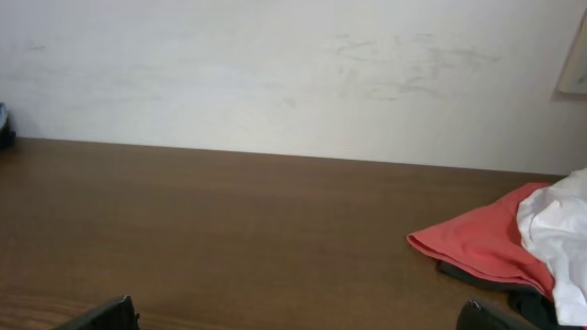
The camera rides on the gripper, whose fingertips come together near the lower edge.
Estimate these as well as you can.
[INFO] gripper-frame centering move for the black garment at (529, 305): 8.5 inches right; 6.3 inches down.
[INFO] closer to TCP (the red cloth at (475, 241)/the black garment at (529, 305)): The black garment.
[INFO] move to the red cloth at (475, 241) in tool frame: 8.1 inches right; 5.9 inches down; 10.5 inches forward.
